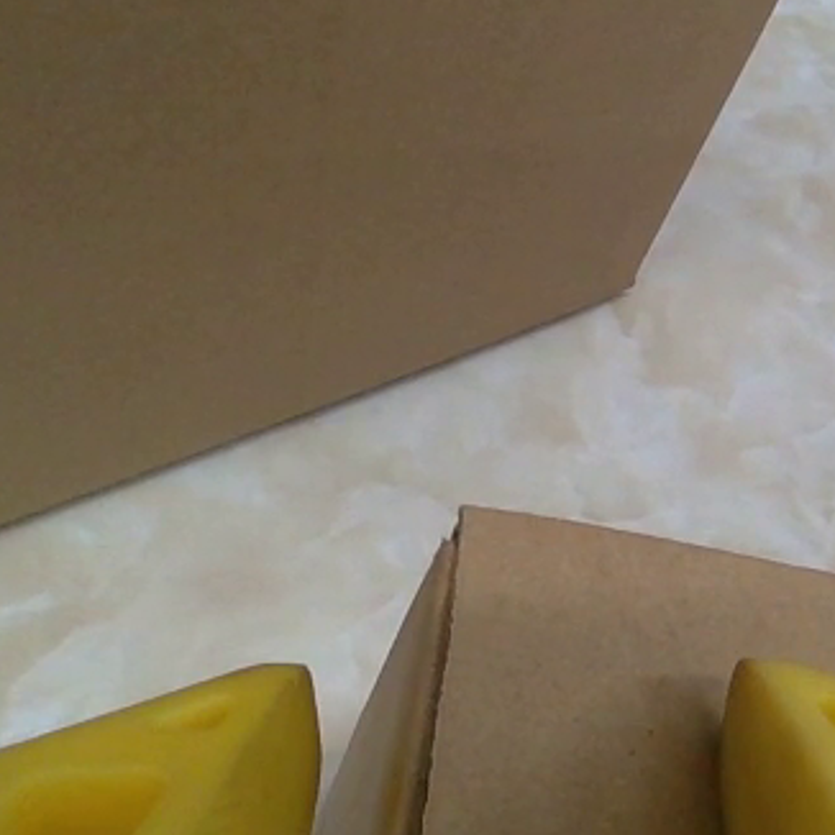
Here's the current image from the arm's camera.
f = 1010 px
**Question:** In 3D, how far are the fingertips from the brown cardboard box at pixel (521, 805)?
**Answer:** 0.7 centimeters.

